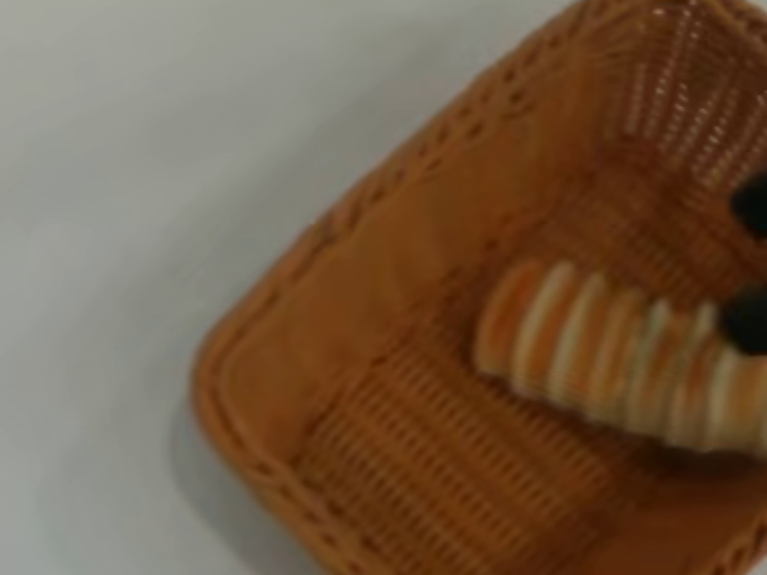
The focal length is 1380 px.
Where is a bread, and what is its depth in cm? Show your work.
Location: (643, 365)
Edge pixels: (636, 431), (674, 308)
Size in pixels = √((674 - 636)² + (431 - 308)²) = 129 px
Actual size ≈ 5.4 cm
Distance = focal length × actual size / size in pixels = 1380 × 5.4 / 129 = 57.8 cm
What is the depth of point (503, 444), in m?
0.605
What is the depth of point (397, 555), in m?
0.587
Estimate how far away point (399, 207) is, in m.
0.555
